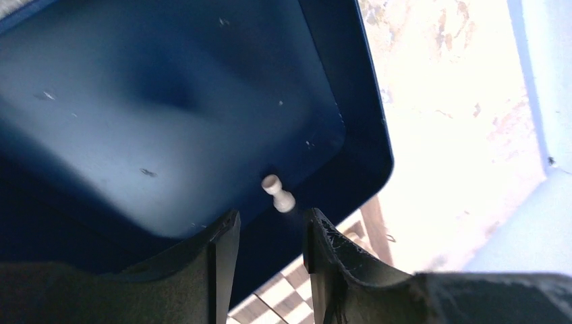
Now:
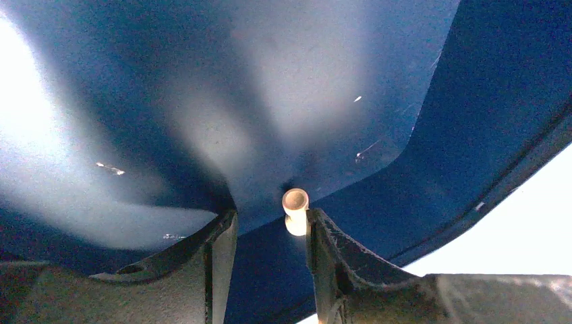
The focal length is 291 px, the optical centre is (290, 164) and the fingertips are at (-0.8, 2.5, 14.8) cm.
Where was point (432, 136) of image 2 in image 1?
[358, 119]
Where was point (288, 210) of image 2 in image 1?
[267, 190]
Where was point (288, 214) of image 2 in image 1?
[270, 193]
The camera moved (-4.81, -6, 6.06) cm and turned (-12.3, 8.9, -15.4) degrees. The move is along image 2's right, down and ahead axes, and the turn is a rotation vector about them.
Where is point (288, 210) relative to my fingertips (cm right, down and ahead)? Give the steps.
Match in image 1: (267, 190)
Lens distortion: small
With the camera's turn undone = (267, 190) rotated by (12.3, -8.9, 15.4) degrees = (223, 114)
Parallax in y = 114 − 210 = -96 px
Pixels from centre = 114 − 164 = -50 px
Depth = (focal length × move down − pixels from centre × move ahead) ÷ parallax = (291 × (-6) − (-50) × 6.06) ÷ (-96) = (-1746 − (-303)) ÷ (-96) = -1443 ÷ (-96) = 15.0 cm
Right of the camera = (x − centre x) × depth ÷ focal length = (288 − 290) × 15.0 ÷ 291 = -0.1 cm
Down from the camera = (y − centre y) × depth ÷ focal length = (210 − 164) × 15.0 ÷ 291 = 2.4 cm
Offset = (right, down, depth) − fingertips = (-0.1, 2.4, 15.0) − (-0.8, 2.5, 14.8) = (0.7, -0.1, 0.2) cm
Would closing now pinch that exact spot? yes
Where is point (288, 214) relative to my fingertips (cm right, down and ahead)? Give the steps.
Match in image 1: (270, 193)
Lens distortion: small
With the camera's turn undone = (270, 193) rotated by (12.3, -8.9, 15.4) degrees = (225, 118)
Parallax in y = 118 − 214 = -96 px
Pixels from centre = 118 − 164 = -46 px
Depth = (focal length × move down − pixels from centre × move ahead) ÷ parallax = (291 × (-6) − (-46) × 6.06) ÷ (-96) = (-1746 − (-278.76)) ÷ (-96) = -1467.24 ÷ (-96) = 15.3 cm
Right of the camera = (x − centre x) × depth ÷ focal length = (288 − 290) × 15.3 ÷ 291 = -0.1 cm
Down from the camera = (y − centre y) × depth ÷ focal length = (214 − 164) × 15.3 ÷ 291 = 2.6 cm
Offset = (right, down, depth) − fingertips = (-0.1, 2.6, 15.3) − (-0.8, 2.5, 14.8) = (0.7, 0.1, 0.5) cm
Would closing now pinch that exact spot? yes
